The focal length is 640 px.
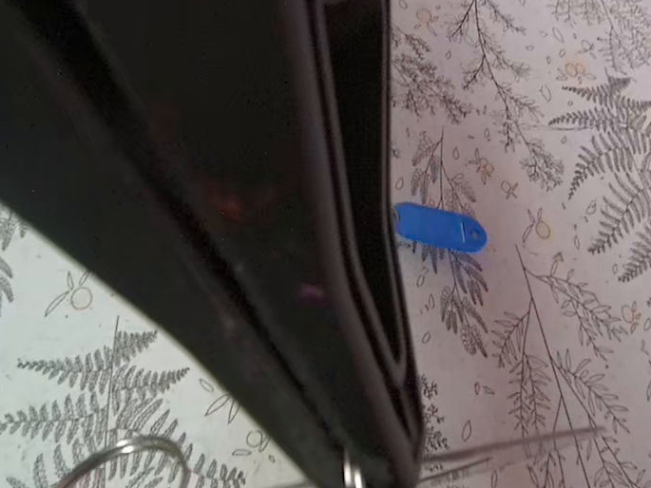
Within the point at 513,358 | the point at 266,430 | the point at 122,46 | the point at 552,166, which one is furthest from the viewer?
the point at 552,166

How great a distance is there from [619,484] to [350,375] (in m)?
0.25

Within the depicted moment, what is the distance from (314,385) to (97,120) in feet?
0.12

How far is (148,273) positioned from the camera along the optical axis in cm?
7.0

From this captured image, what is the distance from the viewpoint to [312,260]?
6.7 centimetres

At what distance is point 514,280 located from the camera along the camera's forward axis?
1.005ft

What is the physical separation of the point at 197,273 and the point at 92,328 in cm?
21.5

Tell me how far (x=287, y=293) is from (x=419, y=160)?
26.1 cm

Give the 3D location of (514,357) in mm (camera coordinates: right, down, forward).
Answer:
(87, 48, 292)

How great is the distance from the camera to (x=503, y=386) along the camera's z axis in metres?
0.29

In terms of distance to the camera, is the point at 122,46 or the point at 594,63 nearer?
the point at 122,46

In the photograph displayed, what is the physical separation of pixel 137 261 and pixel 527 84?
0.33 m

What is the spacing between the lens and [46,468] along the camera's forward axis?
248 mm

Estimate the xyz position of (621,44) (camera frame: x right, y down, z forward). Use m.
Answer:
(0.187, -0.118, 0.379)

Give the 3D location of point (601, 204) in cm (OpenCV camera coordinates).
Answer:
(14.8, -2.0, 33.1)

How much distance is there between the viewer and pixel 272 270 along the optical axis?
0.07 metres

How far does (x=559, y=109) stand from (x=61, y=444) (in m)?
0.29

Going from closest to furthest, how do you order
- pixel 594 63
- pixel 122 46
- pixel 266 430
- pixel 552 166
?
pixel 122 46 → pixel 266 430 → pixel 552 166 → pixel 594 63

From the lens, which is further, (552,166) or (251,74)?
(552,166)

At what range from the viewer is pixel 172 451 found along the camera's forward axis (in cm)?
25.0

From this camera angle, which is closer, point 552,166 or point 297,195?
point 297,195

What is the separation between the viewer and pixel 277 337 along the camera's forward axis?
74 mm

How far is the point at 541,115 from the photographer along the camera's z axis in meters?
0.35
